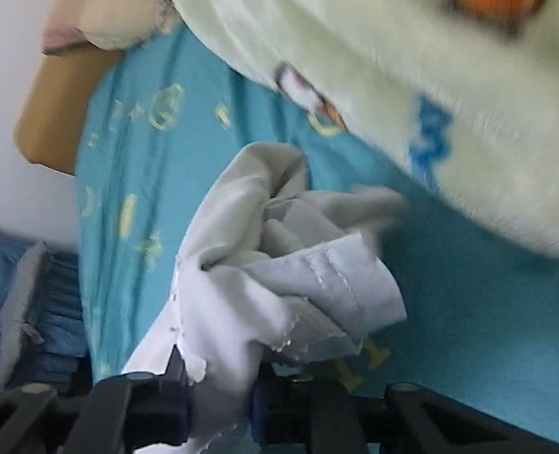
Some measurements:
From where the picture was taken, point (82, 132) is about 114 cm away.
In camera coordinates, point (32, 347) has a depth of 109 cm.
In this photo, of point (34, 377) and point (423, 316), the more distant one is point (34, 377).
